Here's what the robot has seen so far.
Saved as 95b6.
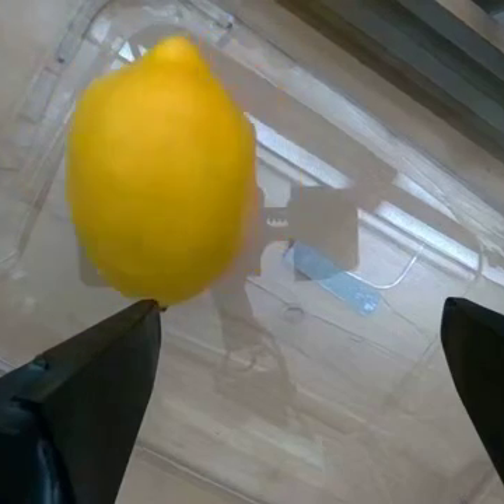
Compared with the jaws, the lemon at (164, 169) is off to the left.
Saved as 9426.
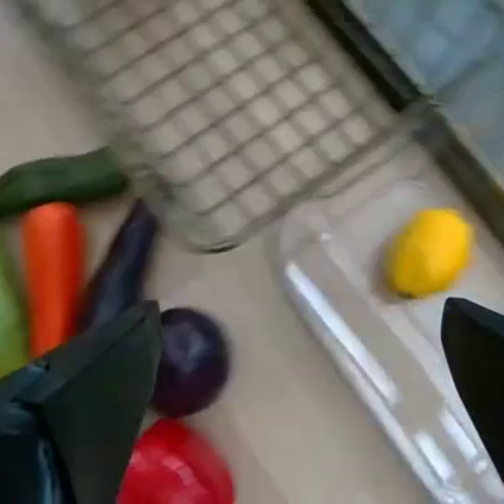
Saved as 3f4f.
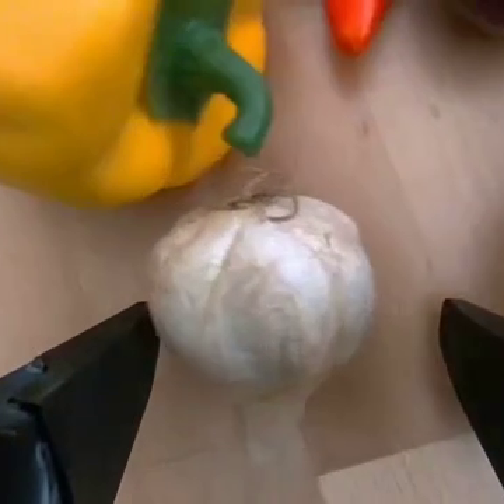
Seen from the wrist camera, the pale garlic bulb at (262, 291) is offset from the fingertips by 0.009 metres to the left.
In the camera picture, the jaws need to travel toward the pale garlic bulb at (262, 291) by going up.
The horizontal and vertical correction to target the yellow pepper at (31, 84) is 0.044 metres to the left and 0.055 metres up.
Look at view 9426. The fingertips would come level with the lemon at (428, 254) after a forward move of 0.191 metres.
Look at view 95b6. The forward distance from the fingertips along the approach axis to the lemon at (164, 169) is 0.014 metres.
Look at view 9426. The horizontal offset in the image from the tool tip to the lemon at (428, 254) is 0.105 metres to the right.
